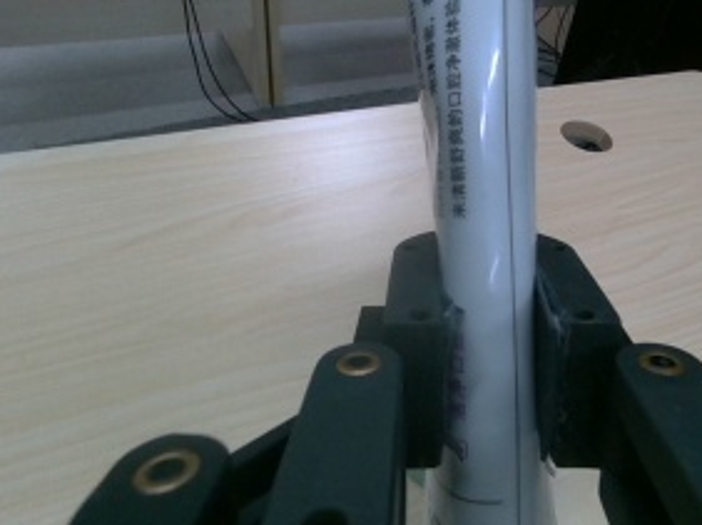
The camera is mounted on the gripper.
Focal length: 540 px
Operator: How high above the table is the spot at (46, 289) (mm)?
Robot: 0
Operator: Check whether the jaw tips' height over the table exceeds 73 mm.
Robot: yes
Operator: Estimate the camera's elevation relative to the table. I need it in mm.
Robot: 262
